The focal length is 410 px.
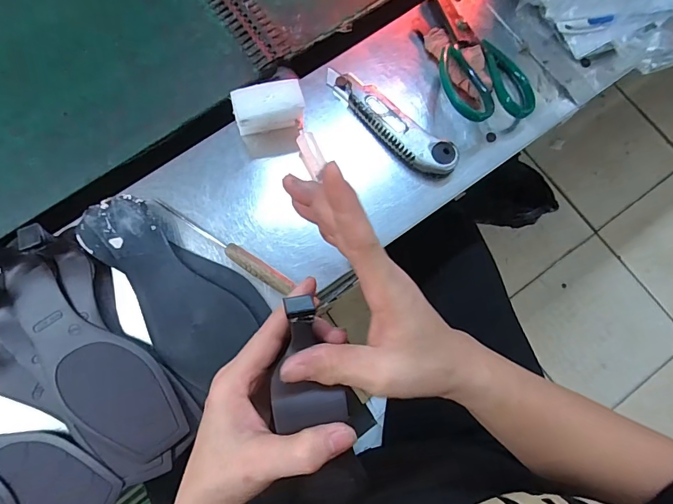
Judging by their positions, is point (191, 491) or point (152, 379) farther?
point (152, 379)

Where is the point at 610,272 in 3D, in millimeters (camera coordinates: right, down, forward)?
(829, 62, 1240)

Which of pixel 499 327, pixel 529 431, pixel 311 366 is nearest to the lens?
pixel 311 366

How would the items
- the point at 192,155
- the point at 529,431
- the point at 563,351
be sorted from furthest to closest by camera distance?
the point at 563,351
the point at 192,155
the point at 529,431

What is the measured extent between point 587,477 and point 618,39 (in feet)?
1.35

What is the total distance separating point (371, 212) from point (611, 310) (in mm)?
1148

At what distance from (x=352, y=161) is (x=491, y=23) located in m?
0.23

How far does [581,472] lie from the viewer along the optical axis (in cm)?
29.0

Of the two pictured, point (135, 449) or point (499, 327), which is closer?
point (135, 449)

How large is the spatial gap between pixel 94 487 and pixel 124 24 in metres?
0.48

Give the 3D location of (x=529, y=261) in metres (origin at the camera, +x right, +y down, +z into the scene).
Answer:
(0.589, 0.030, 1.254)

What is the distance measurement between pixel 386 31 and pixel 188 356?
399 mm

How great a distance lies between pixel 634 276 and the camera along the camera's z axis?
125.5 centimetres

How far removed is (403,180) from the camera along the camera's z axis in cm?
41.8

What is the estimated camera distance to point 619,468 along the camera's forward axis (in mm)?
280

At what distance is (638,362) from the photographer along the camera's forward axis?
1204 millimetres

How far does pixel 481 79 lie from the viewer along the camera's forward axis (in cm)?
41.7

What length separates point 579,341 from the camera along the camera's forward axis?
3.940ft

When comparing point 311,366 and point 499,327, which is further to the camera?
point 499,327

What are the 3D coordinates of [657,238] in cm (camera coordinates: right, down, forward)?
(101.3, -4.3, 129.6)

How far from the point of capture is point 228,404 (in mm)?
256

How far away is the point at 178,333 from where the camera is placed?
0.36 meters

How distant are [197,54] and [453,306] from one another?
43.3 cm
